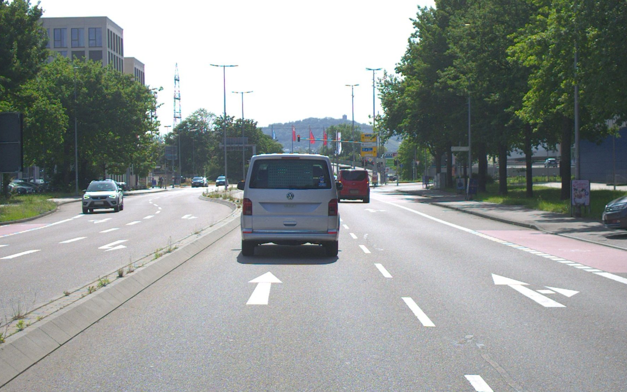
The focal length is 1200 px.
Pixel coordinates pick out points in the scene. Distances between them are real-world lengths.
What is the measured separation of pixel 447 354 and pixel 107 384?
10.7 ft

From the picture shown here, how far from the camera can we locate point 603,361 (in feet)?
33.4

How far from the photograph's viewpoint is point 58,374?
929 cm

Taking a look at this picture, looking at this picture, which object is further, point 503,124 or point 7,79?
point 503,124

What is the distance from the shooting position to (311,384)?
899 centimetres

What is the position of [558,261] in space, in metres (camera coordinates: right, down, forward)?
(4.67, 1.23, 22.97)

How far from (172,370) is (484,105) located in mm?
64428

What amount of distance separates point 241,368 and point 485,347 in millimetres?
2587

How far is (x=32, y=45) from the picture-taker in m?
58.6

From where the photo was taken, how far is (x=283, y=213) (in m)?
21.4

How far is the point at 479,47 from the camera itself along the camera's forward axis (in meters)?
62.9

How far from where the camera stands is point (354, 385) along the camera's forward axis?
9.01 meters

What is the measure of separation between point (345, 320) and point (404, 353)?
7.99ft

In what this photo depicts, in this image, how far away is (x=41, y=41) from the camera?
5851 cm

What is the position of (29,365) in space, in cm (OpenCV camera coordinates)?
(-219, 130, 929)

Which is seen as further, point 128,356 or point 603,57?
point 603,57

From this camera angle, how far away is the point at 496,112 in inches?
2832

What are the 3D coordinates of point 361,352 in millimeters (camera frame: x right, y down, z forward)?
(427, 1380, 10676)

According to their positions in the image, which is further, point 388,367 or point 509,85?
point 509,85

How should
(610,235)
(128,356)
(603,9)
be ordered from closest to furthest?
1. (128,356)
2. (610,235)
3. (603,9)

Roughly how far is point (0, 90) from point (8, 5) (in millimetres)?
5557

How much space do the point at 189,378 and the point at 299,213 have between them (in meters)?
12.7

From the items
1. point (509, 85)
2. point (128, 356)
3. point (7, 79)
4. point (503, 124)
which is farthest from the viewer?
point (503, 124)
